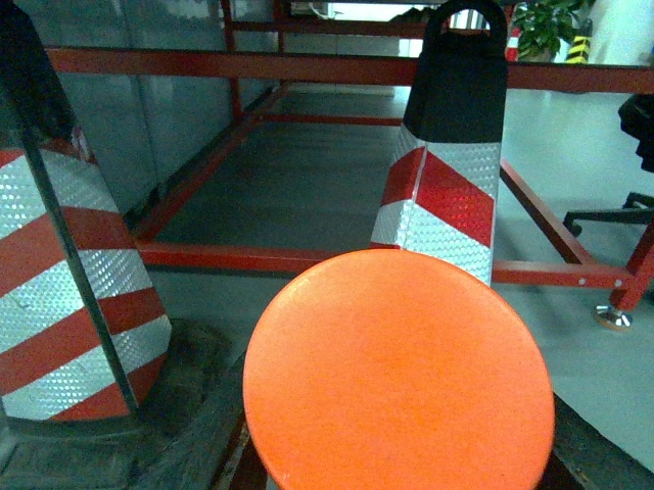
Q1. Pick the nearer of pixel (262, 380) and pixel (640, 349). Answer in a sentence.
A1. Between pixel (262, 380) and pixel (640, 349), the lens is nearest to pixel (262, 380).

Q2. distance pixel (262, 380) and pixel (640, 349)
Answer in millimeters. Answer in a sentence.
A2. The 3D distance between pixel (262, 380) and pixel (640, 349) comes to 1131 mm.

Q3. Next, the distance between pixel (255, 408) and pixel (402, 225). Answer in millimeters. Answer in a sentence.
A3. As the crow flies, pixel (255, 408) to pixel (402, 225) is 483 mm.

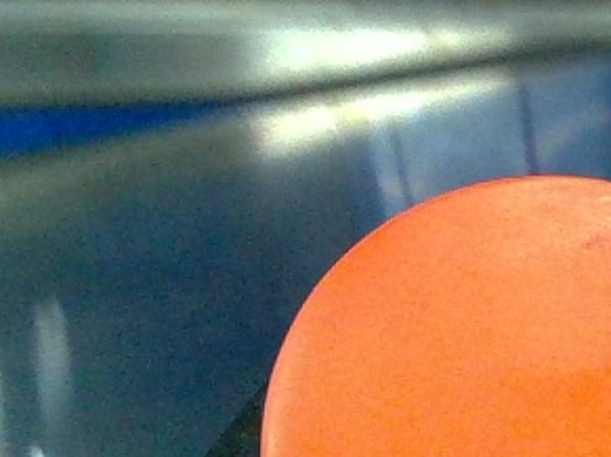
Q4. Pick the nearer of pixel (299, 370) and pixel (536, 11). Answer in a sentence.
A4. Between pixel (299, 370) and pixel (536, 11), the lens is nearest to pixel (299, 370).

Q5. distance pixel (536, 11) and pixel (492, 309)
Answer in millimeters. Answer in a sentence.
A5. The 3D distance between pixel (536, 11) and pixel (492, 309) comes to 462 mm.

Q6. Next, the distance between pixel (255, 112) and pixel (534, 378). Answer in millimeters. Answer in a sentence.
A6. As the crow flies, pixel (255, 112) to pixel (534, 378) is 416 mm.

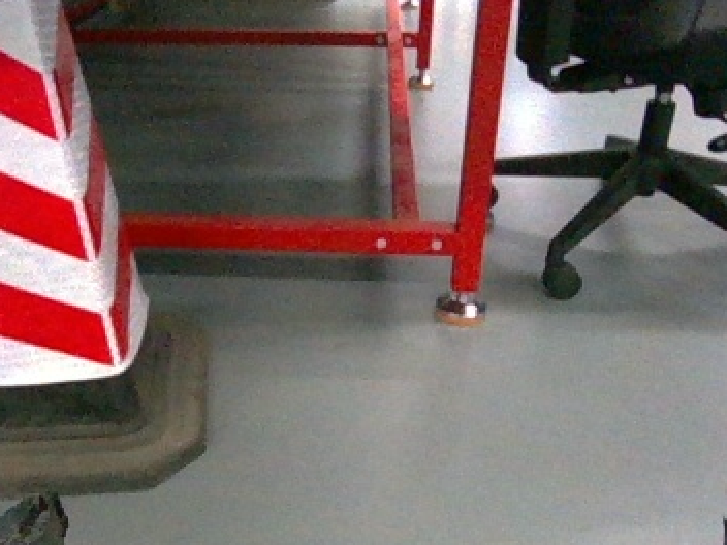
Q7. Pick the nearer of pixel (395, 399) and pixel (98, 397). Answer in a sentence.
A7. Between pixel (395, 399) and pixel (98, 397), the lens is nearest to pixel (98, 397).

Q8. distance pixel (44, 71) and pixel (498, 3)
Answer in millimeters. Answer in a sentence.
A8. The 3D distance between pixel (44, 71) and pixel (498, 3) comes to 560 mm.

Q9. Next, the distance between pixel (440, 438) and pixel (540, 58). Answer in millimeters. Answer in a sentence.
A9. As the crow flies, pixel (440, 438) to pixel (540, 58) is 650 mm.

